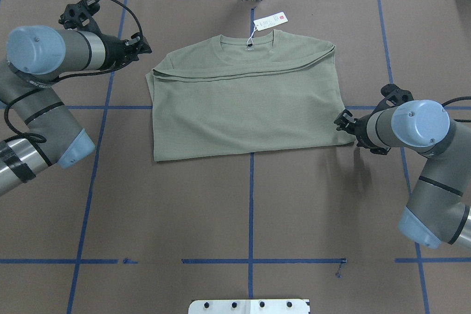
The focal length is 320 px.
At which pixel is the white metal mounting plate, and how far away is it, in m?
(276, 306), 0.709 m
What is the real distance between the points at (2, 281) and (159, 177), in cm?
40.8
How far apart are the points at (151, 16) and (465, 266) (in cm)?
109.3
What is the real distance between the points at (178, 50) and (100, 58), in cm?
34.9
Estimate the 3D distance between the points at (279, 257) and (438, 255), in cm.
37.5
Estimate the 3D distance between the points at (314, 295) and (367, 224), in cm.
21.0
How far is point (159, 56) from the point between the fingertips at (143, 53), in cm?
12.9
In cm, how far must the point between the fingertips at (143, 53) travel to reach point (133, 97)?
13.6
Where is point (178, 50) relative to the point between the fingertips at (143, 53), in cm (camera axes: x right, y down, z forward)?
5.7, -4.6, 13.1
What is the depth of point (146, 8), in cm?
101.7
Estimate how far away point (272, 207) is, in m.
0.801
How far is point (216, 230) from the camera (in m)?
0.783
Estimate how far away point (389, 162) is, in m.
0.851
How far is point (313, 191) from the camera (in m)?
0.818
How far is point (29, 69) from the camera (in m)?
0.523
